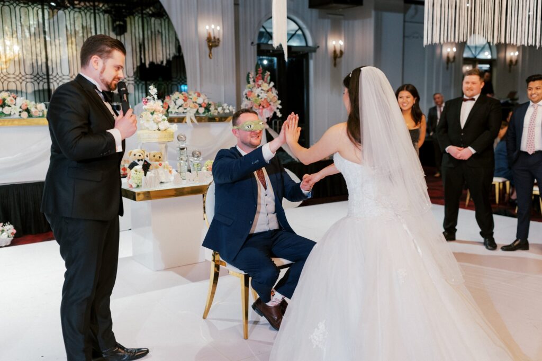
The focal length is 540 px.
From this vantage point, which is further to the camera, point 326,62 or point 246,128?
point 326,62

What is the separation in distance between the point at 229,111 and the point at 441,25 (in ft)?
17.4

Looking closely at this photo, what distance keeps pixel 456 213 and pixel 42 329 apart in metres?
4.06

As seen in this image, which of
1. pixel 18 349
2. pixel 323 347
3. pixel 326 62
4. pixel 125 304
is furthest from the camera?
pixel 326 62

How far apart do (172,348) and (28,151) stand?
4270mm

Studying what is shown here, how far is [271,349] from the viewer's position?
3.14 m

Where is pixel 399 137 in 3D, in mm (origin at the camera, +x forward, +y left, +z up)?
(2676, -637, 213)

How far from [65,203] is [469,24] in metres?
2.41

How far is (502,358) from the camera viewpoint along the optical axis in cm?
258

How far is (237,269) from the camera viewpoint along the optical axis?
331 centimetres

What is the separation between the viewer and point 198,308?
12.6ft

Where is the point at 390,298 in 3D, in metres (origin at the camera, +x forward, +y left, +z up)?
(2.46, -0.55, -0.54)

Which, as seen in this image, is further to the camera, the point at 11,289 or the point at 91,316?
the point at 11,289

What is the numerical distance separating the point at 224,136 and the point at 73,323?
214 inches

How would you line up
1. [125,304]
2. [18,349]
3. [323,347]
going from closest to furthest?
[323,347]
[18,349]
[125,304]

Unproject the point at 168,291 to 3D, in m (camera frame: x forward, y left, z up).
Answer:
(4.23, 0.80, -0.87)

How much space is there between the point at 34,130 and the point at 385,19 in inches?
311

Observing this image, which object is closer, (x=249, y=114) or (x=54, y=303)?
(x=249, y=114)

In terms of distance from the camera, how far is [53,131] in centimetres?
255

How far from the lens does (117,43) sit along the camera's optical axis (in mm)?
2643

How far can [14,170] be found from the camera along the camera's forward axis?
6430 mm

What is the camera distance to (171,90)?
389 inches

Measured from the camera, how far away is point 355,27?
11.6 meters
